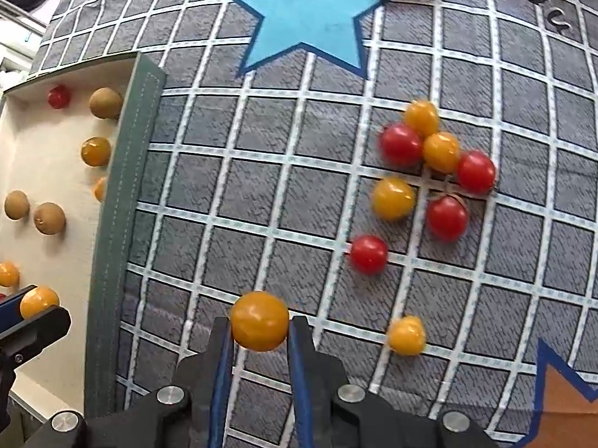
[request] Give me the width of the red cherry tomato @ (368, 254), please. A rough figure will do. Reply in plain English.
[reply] That'd be about 0.02 m.
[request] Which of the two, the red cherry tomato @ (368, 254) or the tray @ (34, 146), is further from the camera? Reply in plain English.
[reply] I'd go with the tray.
